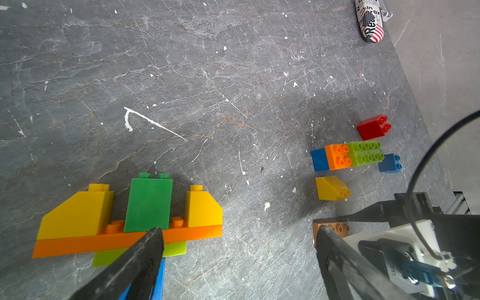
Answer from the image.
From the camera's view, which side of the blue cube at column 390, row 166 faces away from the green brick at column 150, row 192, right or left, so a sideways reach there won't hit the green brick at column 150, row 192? Right
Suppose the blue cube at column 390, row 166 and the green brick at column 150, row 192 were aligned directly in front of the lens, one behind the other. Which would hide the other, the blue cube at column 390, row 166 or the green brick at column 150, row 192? The green brick
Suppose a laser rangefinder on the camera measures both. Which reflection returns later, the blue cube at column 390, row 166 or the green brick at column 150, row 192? The blue cube
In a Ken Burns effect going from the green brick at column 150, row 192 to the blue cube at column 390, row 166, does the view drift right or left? Right
